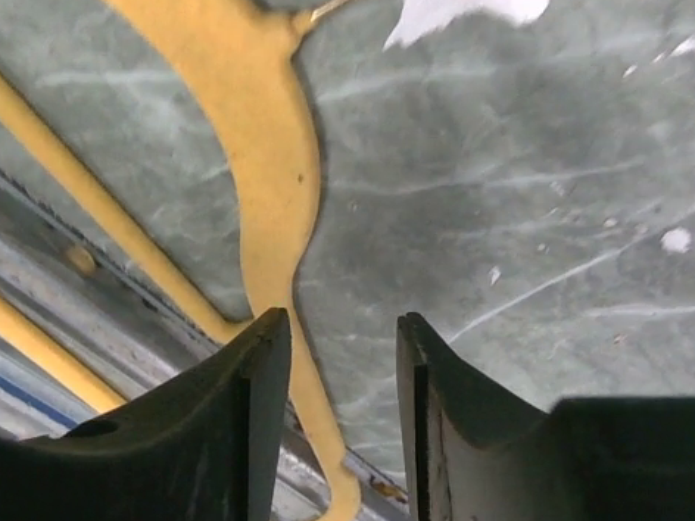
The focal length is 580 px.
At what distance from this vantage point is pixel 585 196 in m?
0.139

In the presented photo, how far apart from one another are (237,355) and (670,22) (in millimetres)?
106

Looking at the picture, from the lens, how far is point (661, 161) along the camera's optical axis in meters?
0.131

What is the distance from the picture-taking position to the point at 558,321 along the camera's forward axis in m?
0.168

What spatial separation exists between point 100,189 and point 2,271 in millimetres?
54

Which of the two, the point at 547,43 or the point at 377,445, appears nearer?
the point at 547,43

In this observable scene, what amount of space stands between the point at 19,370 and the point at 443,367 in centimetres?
17.5

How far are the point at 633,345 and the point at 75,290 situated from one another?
17.4 centimetres

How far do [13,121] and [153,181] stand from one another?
0.035m

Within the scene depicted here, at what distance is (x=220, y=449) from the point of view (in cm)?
7.7

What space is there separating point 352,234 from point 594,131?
0.212ft

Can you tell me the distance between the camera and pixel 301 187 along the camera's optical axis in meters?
0.142

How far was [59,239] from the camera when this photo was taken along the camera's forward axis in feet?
0.571

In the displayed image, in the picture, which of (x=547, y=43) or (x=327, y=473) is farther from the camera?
(x=327, y=473)

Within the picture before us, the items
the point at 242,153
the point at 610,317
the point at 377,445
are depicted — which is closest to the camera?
the point at 242,153

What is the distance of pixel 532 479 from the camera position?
38mm

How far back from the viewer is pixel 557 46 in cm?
11.7

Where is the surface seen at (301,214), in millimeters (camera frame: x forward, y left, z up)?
(148, 12, 12)

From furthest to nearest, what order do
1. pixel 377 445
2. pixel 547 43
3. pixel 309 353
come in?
pixel 377 445 → pixel 309 353 → pixel 547 43

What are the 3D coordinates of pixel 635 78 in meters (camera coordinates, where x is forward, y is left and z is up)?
(0.119, -0.061, 0.038)

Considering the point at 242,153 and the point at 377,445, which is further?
the point at 377,445

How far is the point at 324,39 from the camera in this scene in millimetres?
121

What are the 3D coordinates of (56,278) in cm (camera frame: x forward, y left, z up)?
(18.2, 9.0, -0.6)
